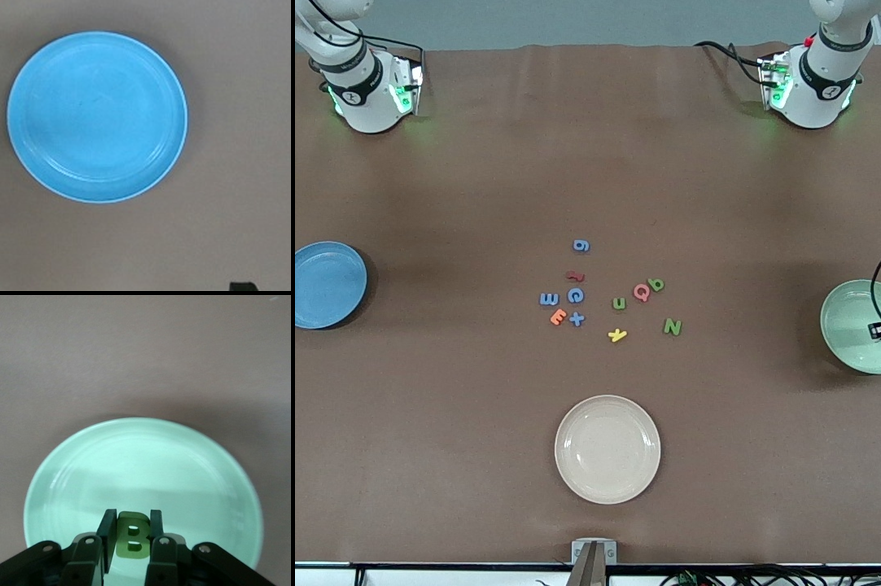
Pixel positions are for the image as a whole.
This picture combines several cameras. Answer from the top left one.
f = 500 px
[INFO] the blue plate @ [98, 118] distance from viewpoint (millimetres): 566
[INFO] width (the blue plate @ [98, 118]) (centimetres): 19.9
